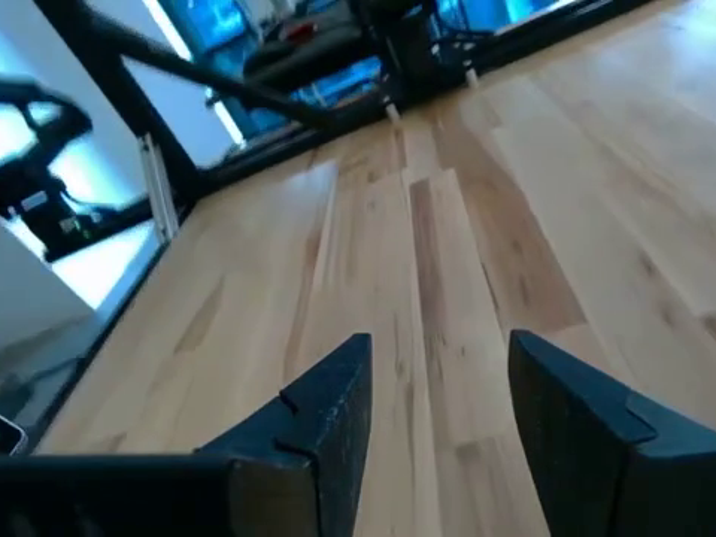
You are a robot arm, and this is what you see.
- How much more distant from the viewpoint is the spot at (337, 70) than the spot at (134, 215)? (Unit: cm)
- 15.2 cm
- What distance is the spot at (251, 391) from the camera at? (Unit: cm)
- 31.8 cm
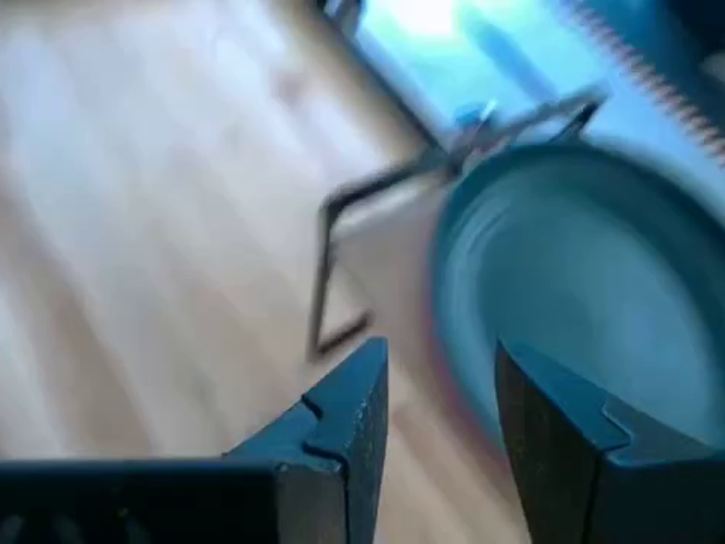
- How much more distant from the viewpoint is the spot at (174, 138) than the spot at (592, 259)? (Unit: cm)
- 16.1 cm
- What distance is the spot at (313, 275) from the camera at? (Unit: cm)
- 40.5 cm
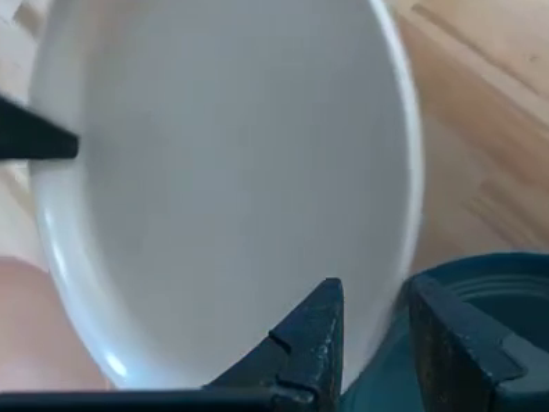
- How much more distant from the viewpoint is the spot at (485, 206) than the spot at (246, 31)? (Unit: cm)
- 6.0 cm
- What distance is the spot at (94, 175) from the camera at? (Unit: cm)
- 22.5 cm
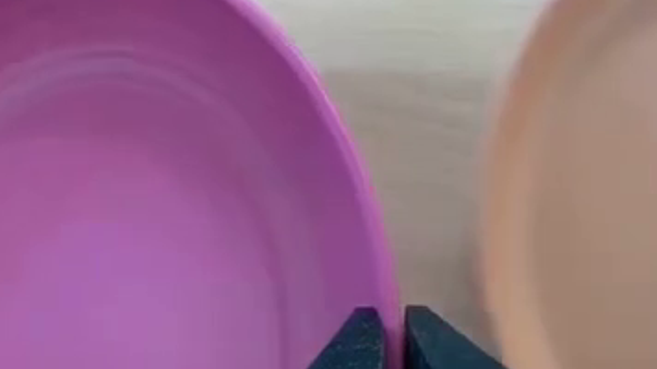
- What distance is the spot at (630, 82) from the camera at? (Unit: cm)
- 15.2 cm
